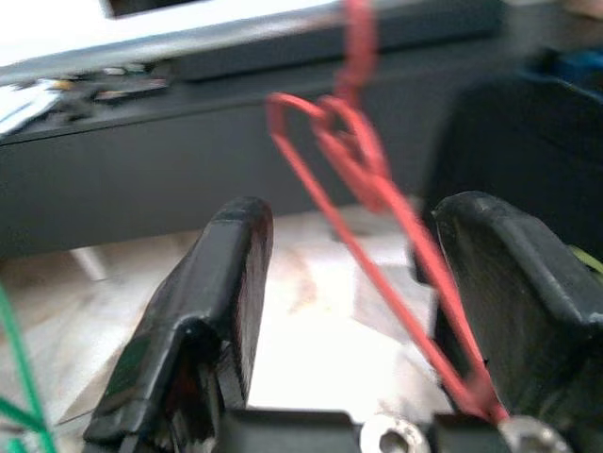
Input: Tell me how far into the scene the spot at (x=169, y=91) sits, measured from the camera. Give it in cm. Don't use digits.
Output: Ninety centimetres
Input: I want to know how far the spot at (x=126, y=143) is from the camera. Give it in cm. Don't use digits.
Output: Eighty-four centimetres
Input: Range to the spot at (x=334, y=343) in cm? Don't use digits.
Output: Ninety-five centimetres
Input: Estimate the distance between the camera and the spot at (x=209, y=157). Give it in cm. Don't use digits.
Output: Eighty-seven centimetres
Input: depth from camera for the spot at (x=187, y=110)
Give it in cm. Don't use digits.
Output: Eighty-two centimetres
Input: What distance separates the spot at (x=9, y=201) from the camera in cm? Don't use digits.
Output: Eighty-nine centimetres
Input: How far away does the spot at (x=323, y=347) sit from the point where this was shot in cm? Don't use digits.
Output: Ninety-four centimetres
